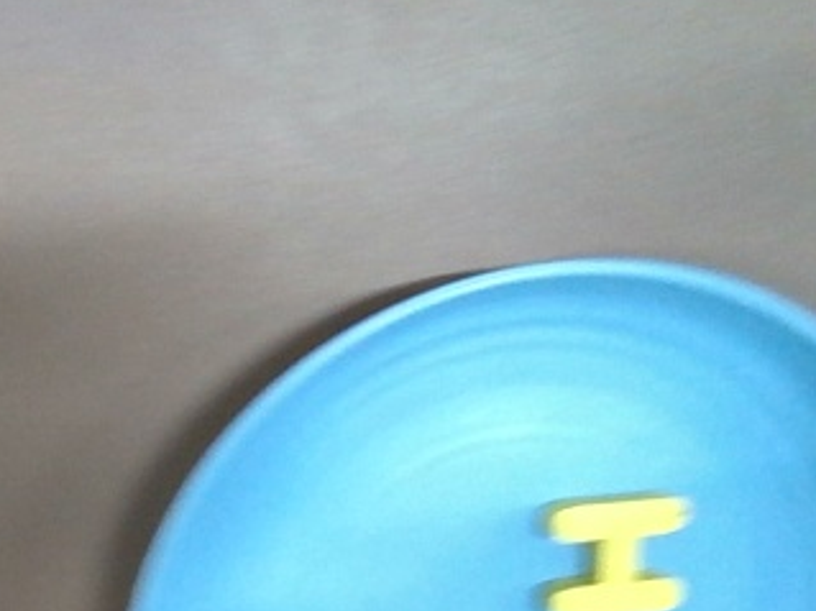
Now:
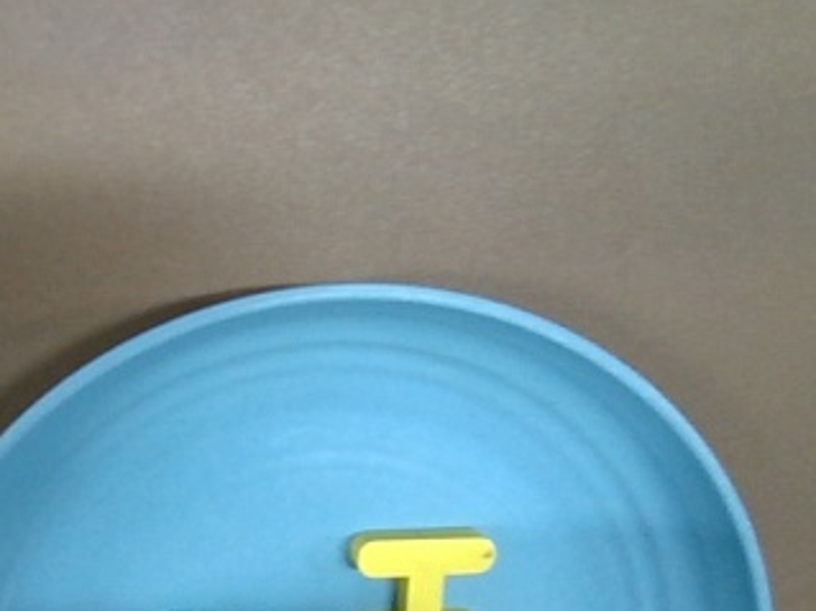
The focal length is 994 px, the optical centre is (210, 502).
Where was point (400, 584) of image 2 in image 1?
[594, 547]
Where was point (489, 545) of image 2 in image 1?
[681, 505]
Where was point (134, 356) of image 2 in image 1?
[352, 347]
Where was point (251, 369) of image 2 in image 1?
[446, 353]
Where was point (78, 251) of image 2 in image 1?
[277, 255]
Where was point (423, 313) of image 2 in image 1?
[614, 287]
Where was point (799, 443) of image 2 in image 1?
out of view
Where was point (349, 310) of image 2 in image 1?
[544, 290]
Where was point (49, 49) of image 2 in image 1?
[246, 70]
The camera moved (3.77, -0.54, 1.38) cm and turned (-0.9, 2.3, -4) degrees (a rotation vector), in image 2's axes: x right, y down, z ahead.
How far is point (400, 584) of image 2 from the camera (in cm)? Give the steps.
In image 1: (594, 547)
Lens distortion: small
Without the rotation = (594, 547) rotated by (0.9, -2.3, 4) degrees = (545, 556)
Shift in x = 545 - 400 = 145 px
Pixels from centre = 545 - 210 = 335 px
Depth = (focal length · move right - pixels from centre · move ahead) / shift = (994 · 3.77 - 335 · 1.38) / 145 = (3747.38 - 462.3) / 145 = 3285.08 / 145 = 22.7 cm
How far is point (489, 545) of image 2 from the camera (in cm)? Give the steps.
In image 1: (681, 505)
Lens distortion: small
Without the rotation = (681, 505) rotated by (0.9, -2.3, 4) degrees = (632, 520)
Shift in x = 632 - 489 = 143 px
Pixels from centre = 632 - 210 = 422 px
Depth = (focal length · move right - pixels from centre · move ahead) / shift = (994 · 3.77 - 422 · 1.38) / 143 = (3747.38 - 582.36) / 143 = 3165.02 / 143 = 22.1 cm
